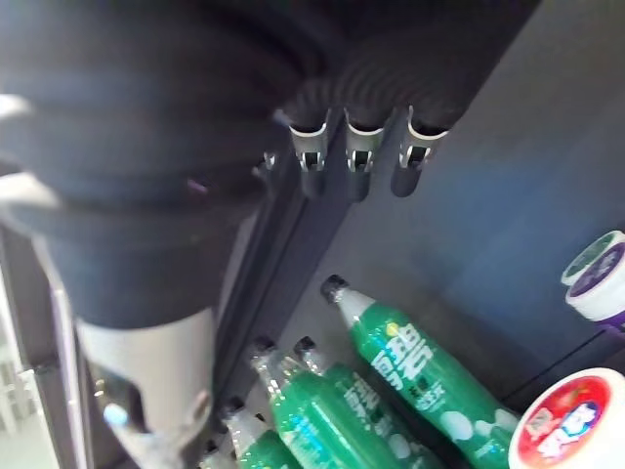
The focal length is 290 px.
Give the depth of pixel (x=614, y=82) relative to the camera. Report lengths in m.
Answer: roughly 0.220 m
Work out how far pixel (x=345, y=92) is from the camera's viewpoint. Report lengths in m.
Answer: roughly 0.072 m
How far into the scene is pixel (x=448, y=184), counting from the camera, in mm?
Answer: roughly 318 mm
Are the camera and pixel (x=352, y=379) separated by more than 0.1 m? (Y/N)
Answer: Y
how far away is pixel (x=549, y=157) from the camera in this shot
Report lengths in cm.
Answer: roughly 25.4 cm
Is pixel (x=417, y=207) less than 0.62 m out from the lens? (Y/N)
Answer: Y
